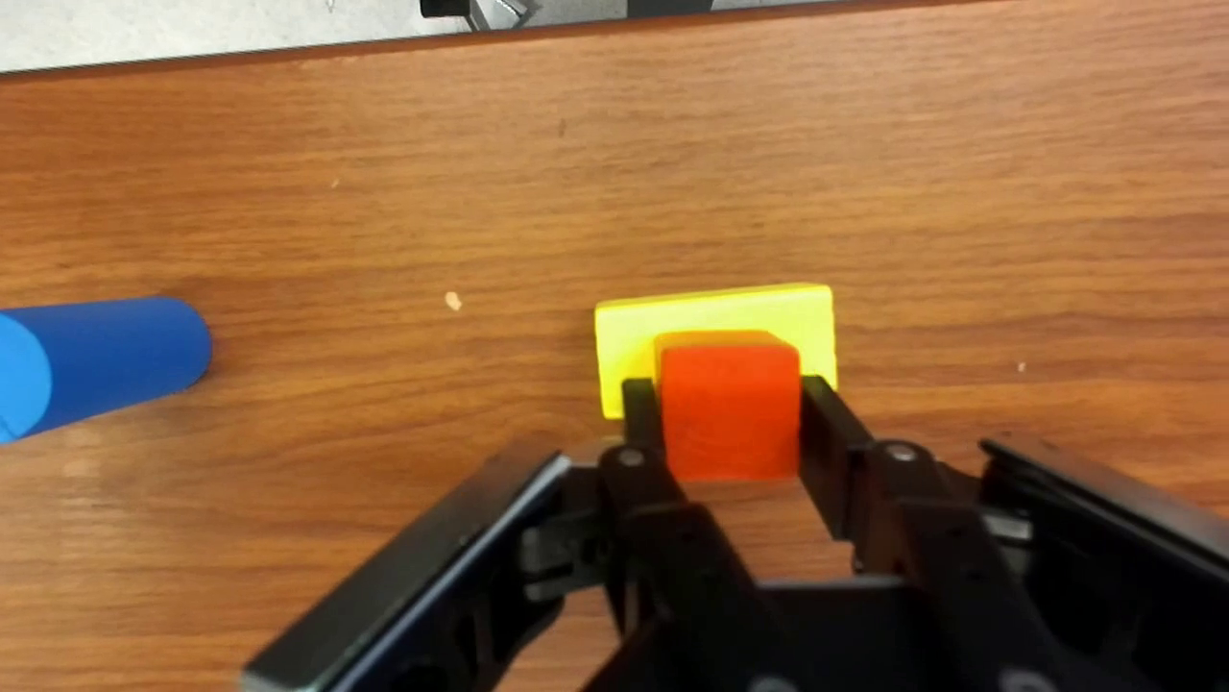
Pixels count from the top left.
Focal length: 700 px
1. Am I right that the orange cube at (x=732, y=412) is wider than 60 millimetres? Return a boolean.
false
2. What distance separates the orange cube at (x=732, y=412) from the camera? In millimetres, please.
157 millimetres
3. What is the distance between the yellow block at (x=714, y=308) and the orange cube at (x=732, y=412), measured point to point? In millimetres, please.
31 millimetres
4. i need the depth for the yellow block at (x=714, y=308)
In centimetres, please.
17.6 centimetres
